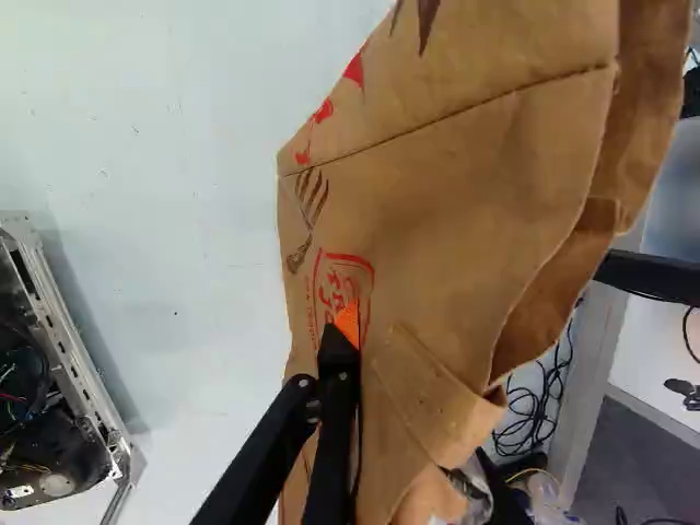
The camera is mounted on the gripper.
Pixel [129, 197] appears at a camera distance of 0.462 meters.
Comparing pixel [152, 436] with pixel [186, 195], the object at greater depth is pixel [152, 436].
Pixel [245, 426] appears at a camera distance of 0.646 meters.
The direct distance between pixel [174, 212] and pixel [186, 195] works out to 0.042 meters.
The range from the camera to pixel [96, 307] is 0.500 meters.
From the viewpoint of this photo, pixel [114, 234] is 0.475 meters away.
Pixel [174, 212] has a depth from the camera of 0.485 meters.
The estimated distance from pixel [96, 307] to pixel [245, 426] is 0.414 meters.
